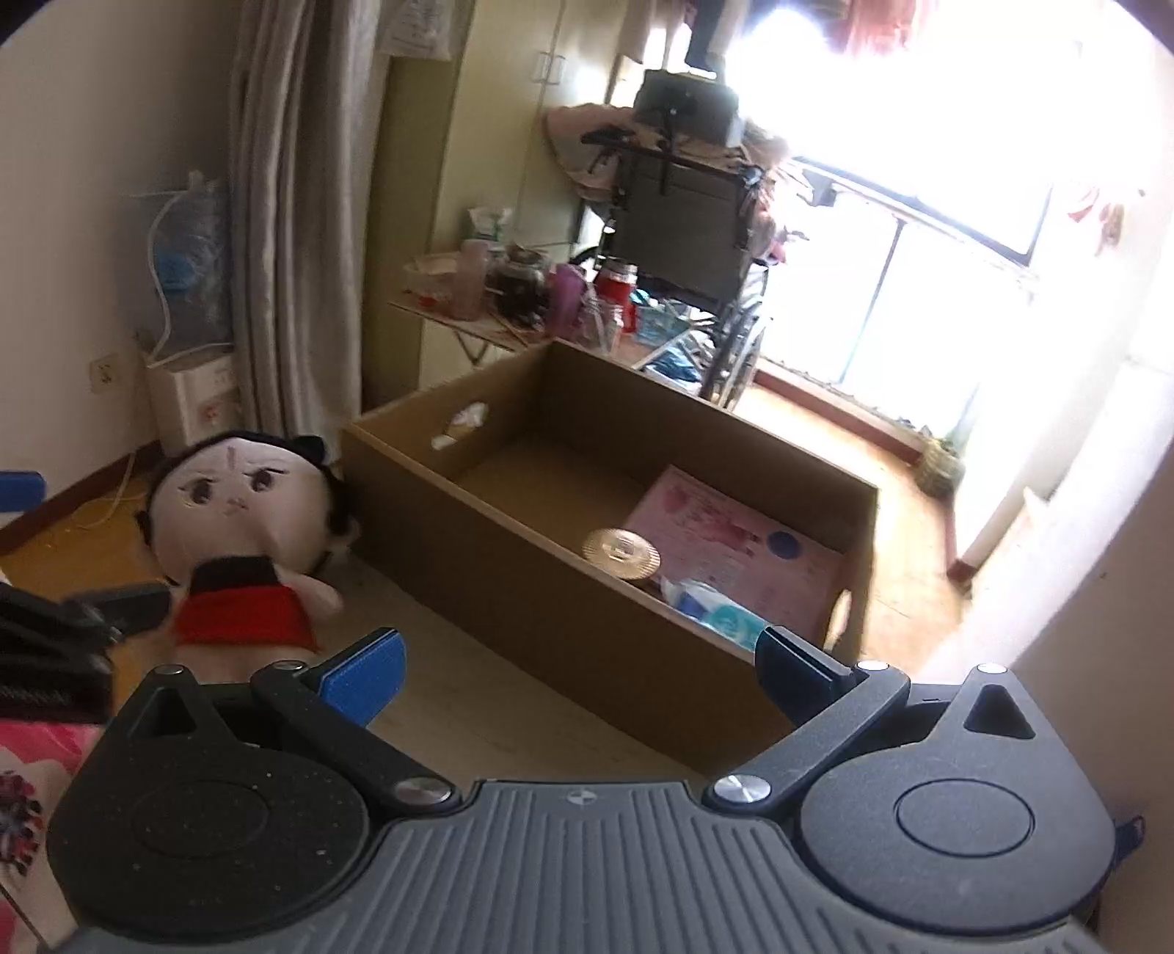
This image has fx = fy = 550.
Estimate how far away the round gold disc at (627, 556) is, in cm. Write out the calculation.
True size ≈ 5.8 cm
Opposite edges: (587, 536), (656, 571)
Size in the image = sqrt((656 - 587)^2 + (571 - 536)^2) = 77 px
Distance = focal length * true size / size in the image = 550 * 5.8 / 77 = 41.4 cm
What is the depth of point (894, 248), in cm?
159.3
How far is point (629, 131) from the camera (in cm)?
110.5
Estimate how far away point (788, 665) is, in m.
0.103
